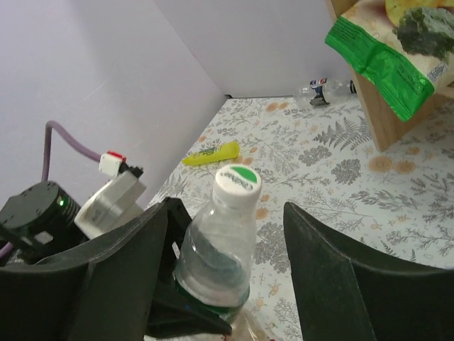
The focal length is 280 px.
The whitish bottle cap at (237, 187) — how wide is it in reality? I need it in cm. Approx. 3.1 cm
